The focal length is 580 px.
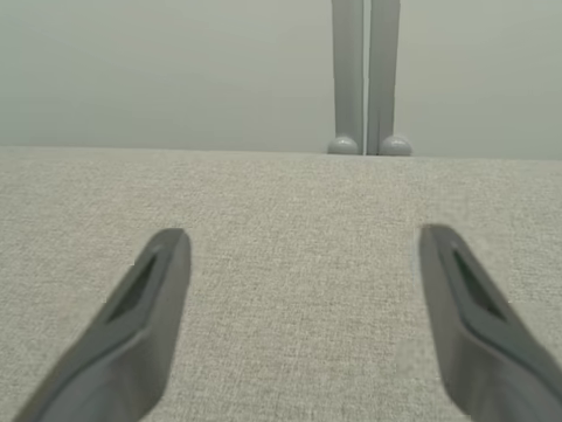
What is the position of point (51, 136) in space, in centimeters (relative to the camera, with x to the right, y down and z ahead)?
(-32.4, -10.6, 81.4)

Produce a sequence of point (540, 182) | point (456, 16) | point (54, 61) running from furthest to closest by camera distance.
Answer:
point (54, 61)
point (456, 16)
point (540, 182)

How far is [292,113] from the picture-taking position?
0.730 meters

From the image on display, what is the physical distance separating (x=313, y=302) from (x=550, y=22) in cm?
49.3

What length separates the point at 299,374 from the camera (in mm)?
251

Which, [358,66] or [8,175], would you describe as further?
[358,66]

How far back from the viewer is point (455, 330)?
85 mm

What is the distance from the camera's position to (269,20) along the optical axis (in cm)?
66.9

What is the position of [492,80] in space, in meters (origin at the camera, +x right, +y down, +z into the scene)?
(0.245, -0.152, 0.660)

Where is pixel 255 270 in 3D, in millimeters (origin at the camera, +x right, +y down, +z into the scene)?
(-13, 32, 310)

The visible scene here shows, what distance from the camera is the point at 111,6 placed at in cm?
69.3

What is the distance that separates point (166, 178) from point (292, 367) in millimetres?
203

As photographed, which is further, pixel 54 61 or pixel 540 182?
pixel 54 61

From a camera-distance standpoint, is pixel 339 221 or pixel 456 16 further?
pixel 456 16

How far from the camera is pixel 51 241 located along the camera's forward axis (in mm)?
347

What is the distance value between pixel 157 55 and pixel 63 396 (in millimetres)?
693

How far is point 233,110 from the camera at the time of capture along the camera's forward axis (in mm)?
741

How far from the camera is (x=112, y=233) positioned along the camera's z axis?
0.349 metres

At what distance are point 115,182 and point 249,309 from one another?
176 millimetres

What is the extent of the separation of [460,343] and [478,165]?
0.353 meters

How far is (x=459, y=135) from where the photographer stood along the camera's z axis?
0.705m

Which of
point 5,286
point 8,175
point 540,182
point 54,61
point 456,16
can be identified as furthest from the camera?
point 54,61

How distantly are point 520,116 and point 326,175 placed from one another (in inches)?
14.88
